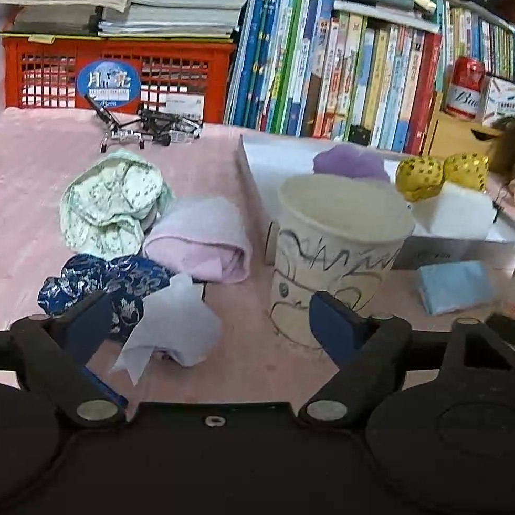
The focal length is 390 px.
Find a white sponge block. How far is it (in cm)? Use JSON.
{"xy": [459, 207], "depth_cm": 33.6}
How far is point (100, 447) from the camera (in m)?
0.05
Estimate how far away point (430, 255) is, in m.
0.29
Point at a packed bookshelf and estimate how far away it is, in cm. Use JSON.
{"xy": [348, 71], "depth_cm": 61.7}
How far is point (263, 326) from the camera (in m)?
0.23
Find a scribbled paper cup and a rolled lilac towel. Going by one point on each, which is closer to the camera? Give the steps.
Scribbled paper cup: pixel (338, 249), depth ≈ 17.1 cm
Rolled lilac towel: pixel (201, 244), depth ≈ 25.3 cm
Comparison: 17.1 < 25.3
Closer to the camera: scribbled paper cup
